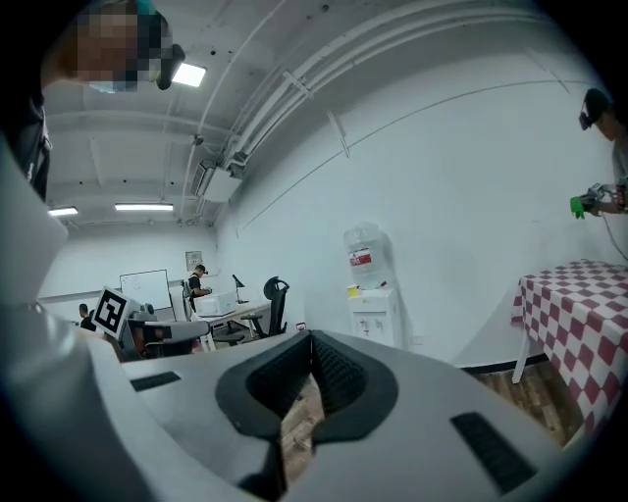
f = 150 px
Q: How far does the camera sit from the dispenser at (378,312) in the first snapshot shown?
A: The image puts the dispenser at (378,312) in the first snapshot shown at a depth of 0.9 meters.
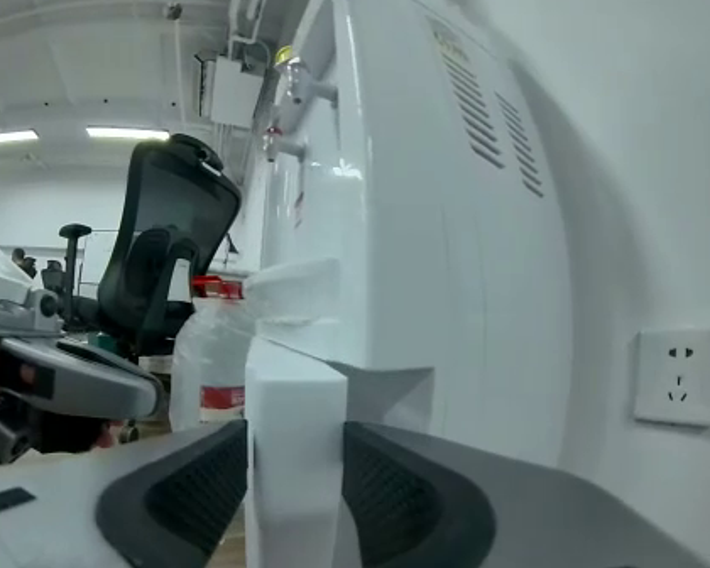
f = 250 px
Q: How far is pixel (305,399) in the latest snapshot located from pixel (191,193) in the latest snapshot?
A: Going straight from pixel (305,399) in the latest snapshot to pixel (191,193) in the latest snapshot covers 1.0 meters.
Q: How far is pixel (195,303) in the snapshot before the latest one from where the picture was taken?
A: Looking through the camera, pixel (195,303) in the snapshot before the latest one is about 1.5 meters away.
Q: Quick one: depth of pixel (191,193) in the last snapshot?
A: The camera is separated from pixel (191,193) in the last snapshot by 0.8 meters.
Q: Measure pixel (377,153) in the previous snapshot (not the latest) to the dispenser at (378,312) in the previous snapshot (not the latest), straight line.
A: From pixel (377,153) in the previous snapshot (not the latest) to the dispenser at (378,312) in the previous snapshot (not the latest) it is 1.2 meters.
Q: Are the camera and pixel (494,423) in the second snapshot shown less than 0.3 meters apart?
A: yes
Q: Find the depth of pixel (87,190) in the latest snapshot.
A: Measured from the camera, pixel (87,190) in the latest snapshot is 2.6 meters away.
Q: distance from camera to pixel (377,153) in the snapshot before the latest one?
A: Seen from the camera, pixel (377,153) in the snapshot before the latest one lies at a depth of 1.0 meters.
